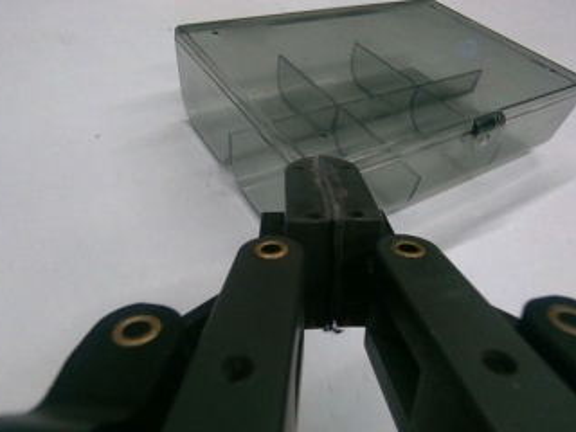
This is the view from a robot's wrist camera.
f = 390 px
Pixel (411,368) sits 2.9 in from the camera.
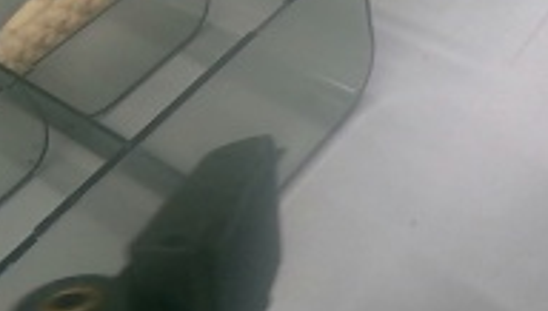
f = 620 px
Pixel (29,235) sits 5.9 in from the camera.
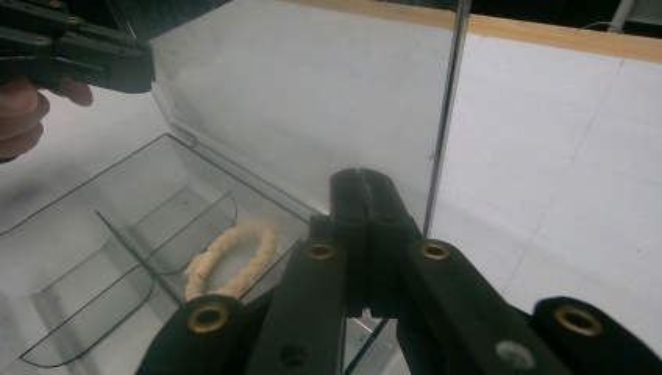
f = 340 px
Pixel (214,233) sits 8.3 in from the camera.
